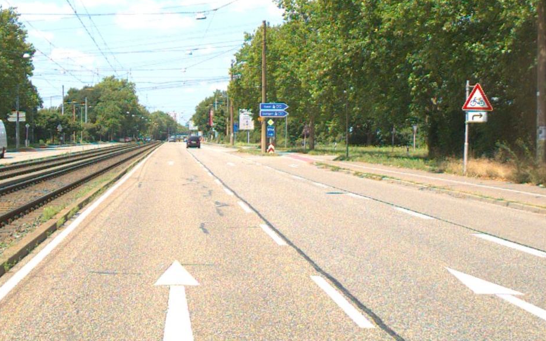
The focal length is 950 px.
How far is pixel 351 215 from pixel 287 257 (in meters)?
7.22

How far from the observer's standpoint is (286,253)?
12.8 meters

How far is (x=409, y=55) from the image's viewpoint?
49.3 meters

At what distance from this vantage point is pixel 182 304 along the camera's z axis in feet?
28.9

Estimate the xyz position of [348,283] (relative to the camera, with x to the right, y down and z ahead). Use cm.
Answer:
(80, 116, 1033)

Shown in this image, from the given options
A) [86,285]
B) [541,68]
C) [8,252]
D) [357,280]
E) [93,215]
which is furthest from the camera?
[541,68]

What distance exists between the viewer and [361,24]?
173ft

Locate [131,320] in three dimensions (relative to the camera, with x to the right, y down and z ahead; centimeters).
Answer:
(-119, 120, 797)

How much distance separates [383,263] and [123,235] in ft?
14.6

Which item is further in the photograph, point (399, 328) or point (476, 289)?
point (476, 289)

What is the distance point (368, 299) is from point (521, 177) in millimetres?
23625

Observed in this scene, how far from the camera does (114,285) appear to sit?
32.6 ft

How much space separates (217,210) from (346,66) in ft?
140

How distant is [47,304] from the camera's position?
859cm

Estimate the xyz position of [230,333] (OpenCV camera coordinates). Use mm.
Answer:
(-345, 1237, 7617)

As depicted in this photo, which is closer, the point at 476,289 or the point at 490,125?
the point at 476,289

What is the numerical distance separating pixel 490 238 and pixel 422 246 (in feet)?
5.99

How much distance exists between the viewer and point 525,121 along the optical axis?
4171 cm

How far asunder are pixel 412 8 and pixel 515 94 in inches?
207

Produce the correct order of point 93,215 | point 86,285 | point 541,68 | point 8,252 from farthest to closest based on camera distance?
point 541,68, point 93,215, point 8,252, point 86,285

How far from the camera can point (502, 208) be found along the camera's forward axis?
22929 millimetres

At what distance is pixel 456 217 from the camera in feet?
64.3
